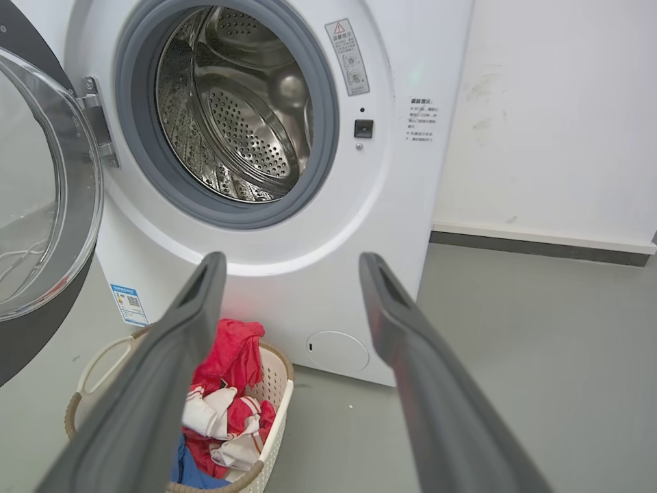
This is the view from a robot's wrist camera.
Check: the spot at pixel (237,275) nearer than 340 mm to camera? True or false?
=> False.
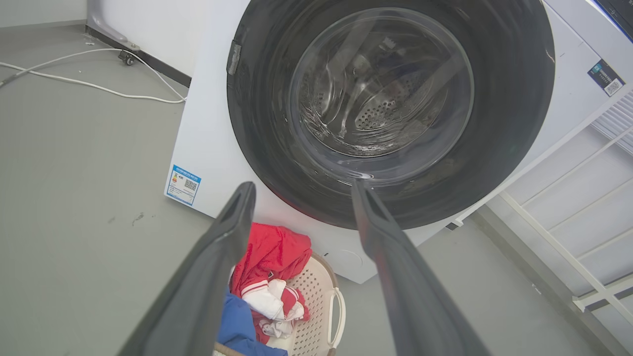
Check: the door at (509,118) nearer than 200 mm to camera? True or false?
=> False.
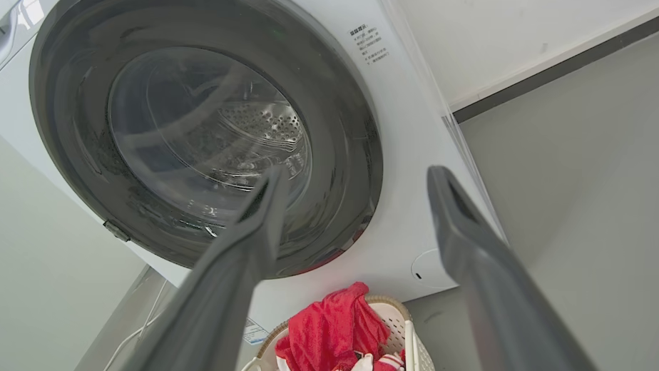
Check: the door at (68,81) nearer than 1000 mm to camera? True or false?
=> True.
